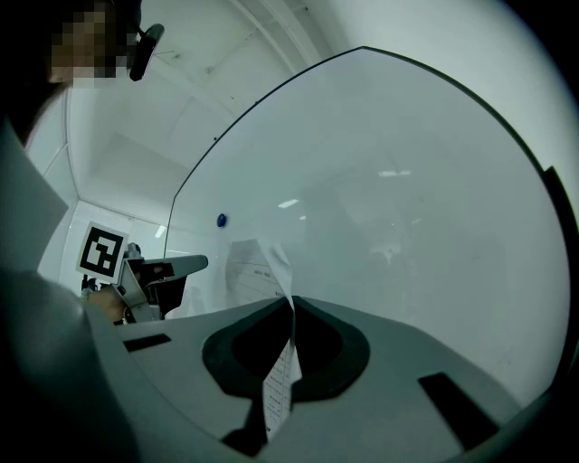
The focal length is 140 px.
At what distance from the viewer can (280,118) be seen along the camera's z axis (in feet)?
0.666

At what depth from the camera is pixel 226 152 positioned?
0.956 feet

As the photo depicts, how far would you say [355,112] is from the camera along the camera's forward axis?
124mm

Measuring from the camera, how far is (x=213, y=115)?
1.615 meters

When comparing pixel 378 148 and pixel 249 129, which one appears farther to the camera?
pixel 249 129

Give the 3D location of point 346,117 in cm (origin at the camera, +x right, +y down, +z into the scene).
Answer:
(6.7, -13.6, 12.9)

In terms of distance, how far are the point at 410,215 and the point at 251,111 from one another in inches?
16.30

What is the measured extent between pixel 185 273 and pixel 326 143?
25.3 centimetres

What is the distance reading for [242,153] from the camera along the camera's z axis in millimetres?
241

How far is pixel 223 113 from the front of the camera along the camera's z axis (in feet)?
5.382

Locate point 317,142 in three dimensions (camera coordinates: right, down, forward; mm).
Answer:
(31, -104, 144)

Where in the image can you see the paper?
(249, 267)

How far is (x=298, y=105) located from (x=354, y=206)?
212 millimetres

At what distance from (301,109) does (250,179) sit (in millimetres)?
142

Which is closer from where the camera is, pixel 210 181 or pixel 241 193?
pixel 241 193

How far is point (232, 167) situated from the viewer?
249 mm

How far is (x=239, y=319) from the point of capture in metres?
0.071

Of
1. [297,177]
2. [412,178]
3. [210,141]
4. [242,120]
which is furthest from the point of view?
[210,141]
